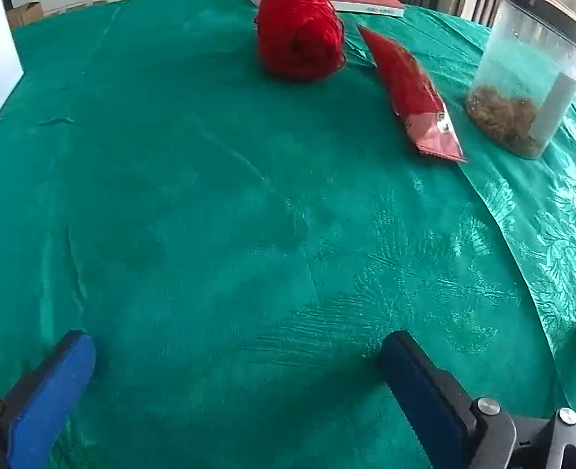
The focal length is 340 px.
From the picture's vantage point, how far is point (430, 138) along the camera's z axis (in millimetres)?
176

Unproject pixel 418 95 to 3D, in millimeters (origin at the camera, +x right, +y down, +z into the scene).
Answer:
(83, -84, 186)

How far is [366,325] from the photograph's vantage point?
0.122m

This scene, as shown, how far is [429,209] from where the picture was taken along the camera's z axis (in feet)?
0.531

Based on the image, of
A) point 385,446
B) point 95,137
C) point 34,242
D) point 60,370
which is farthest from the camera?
point 95,137

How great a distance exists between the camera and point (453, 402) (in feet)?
0.232

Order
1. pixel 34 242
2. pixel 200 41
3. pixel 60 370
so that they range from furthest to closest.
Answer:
pixel 200 41
pixel 34 242
pixel 60 370

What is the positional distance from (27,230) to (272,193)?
120mm

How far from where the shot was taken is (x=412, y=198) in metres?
0.164

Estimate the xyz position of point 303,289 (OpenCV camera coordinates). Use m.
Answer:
(0.006, 0.021, 0.128)

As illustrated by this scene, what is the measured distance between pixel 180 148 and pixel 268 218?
0.064 meters

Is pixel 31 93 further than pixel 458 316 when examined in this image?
Yes

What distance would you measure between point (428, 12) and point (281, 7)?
411mm

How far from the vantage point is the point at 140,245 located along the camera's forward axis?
0.424 ft

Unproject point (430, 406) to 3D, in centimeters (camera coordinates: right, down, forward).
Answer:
(4.0, 4.5, 7.7)

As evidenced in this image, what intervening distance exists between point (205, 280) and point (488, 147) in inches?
8.33

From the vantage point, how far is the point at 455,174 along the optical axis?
0.597ft

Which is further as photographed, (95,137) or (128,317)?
(95,137)

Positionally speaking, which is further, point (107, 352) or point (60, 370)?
point (107, 352)

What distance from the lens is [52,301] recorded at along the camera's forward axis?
10.8cm

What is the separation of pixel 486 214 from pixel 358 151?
81 mm

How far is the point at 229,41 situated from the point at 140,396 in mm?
274

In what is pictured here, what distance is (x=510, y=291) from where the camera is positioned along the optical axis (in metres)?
0.139
